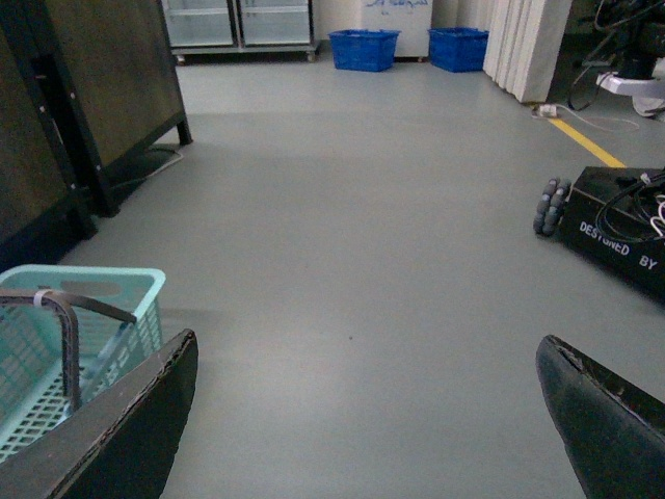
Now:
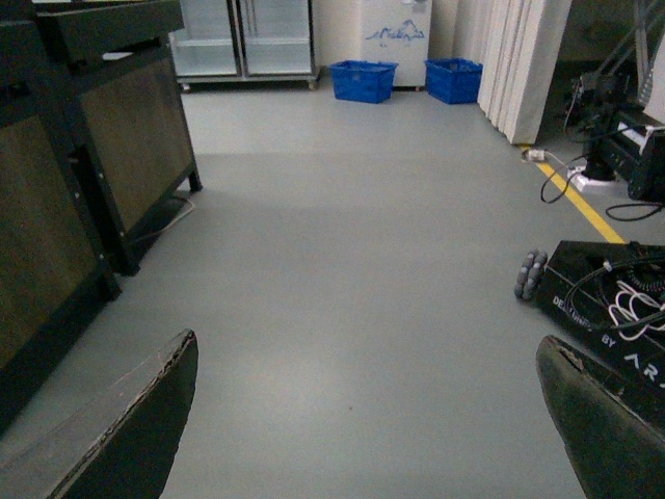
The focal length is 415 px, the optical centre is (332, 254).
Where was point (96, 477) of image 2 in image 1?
on the gripper
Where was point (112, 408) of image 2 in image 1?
on the gripper
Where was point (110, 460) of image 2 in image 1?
on the gripper
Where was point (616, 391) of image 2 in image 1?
on the gripper
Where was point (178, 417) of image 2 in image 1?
on the gripper
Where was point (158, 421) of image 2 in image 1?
on the gripper
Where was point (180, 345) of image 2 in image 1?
on the gripper
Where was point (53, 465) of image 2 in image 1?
on the gripper
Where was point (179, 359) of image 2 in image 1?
on the gripper
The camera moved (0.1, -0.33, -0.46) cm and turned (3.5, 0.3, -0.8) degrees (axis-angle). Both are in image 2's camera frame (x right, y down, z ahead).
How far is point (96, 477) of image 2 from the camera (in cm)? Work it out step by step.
Same point in image 1: it moves with the camera, so can't triangulate
Depth by eye: about 6.4 cm
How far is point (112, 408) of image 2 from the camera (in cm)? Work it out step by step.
Same point in image 1: it moves with the camera, so can't triangulate
Depth by eye: about 7.1 cm
